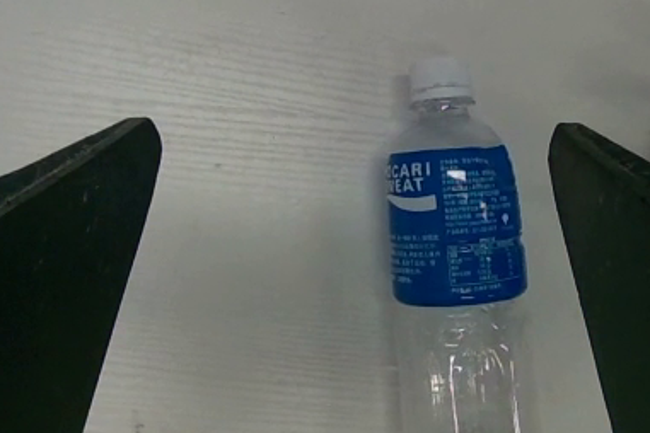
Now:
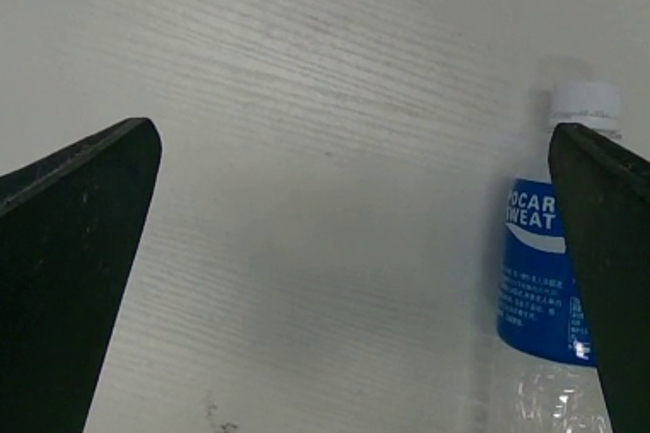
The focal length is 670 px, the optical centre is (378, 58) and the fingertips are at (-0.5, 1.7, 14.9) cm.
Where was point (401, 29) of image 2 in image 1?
[269, 40]
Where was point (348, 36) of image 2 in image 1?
[221, 54]
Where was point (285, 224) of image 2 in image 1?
[185, 237]
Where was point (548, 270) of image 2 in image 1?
[426, 227]
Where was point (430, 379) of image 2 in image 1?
[344, 355]
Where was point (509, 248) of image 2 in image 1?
[391, 216]
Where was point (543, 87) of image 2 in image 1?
[404, 72]
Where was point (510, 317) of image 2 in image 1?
[401, 278]
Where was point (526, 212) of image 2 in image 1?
[399, 181]
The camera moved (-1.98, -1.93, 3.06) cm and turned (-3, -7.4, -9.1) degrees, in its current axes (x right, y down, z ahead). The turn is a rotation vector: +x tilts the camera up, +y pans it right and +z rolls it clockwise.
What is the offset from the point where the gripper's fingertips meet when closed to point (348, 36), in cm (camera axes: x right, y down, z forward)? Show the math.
Same point in image 1: (221, 54)
Lens distortion: small
Without the rotation = (221, 54) rotated by (3, 7.4, 9.1) degrees = (315, 2)
Disparity in y = 2 - 36 = -34 px
Pixels from centre = 2 - 58 = -56 px
Depth = (focal length * move down - pixels from centre * move ahead) / disparity = (670 * (-1.93) - (-56) * 3.06) / (-34) = (-1293.1 - (-171.36)) / (-34) = -1121.74 / (-34) = 33.0 cm
Right of the camera = (x - centre x) * depth / focal length = (348 - 378) * 33.0 / 670 = -1.5 cm
Down from the camera = (y - centre y) * depth / focal length = (36 - 58) * 33.0 / 670 = -1.1 cm
From the fingertips = (right, down, depth) - fingertips = (-1.5, -1.1, 33.0) - (-0.5, 1.7, 14.9) = (-1.0, -2.8, 18.1) cm
Between the fingers? no
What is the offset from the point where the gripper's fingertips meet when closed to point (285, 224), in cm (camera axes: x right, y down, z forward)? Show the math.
Same point in image 1: (185, 237)
Lens distortion: small
Without the rotation = (185, 237) rotated by (3, 7.4, 9.1) degrees = (255, 171)
Disparity in y = 171 - 224 = -53 px
Pixels from centre = 171 - 58 = 113 px
Depth = (focal length * move down - pixels from centre * move ahead) / disparity = (670 * (-1.93) - 113 * 3.06) / (-53) = (-1293.1 - 345.78) / (-53) = -1638.88 / (-53) = 30.9 cm
Right of the camera = (x - centre x) * depth / focal length = (285 - 378) * 30.9 / 670 = -4.3 cm
Down from the camera = (y - centre y) * depth / focal length = (224 - 58) * 30.9 / 670 = 7.7 cm
From the fingertips = (right, down, depth) - fingertips = (-4.3, 7.7, 30.9) - (-0.5, 1.7, 14.9) = (-3.8, 6.0, 16.0) cm
Between the fingers? no
